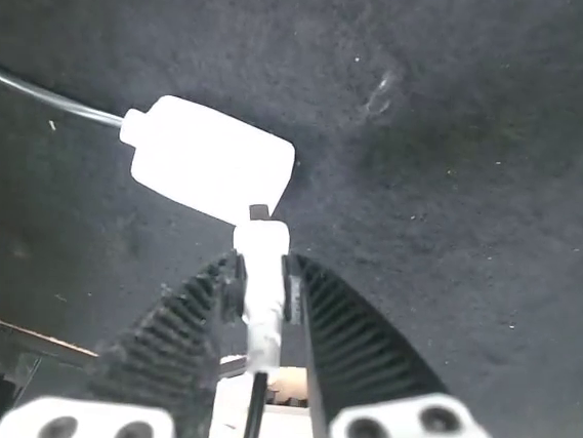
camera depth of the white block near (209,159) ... 14.4 centimeters
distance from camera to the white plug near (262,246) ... 13.3 centimeters
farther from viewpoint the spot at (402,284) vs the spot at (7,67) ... the spot at (402,284)
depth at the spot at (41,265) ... 20.6 centimeters
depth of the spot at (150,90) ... 15.1 centimeters
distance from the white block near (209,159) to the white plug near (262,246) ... 3.4 centimeters
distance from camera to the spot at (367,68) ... 14.2 centimeters
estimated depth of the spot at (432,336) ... 21.8 centimeters
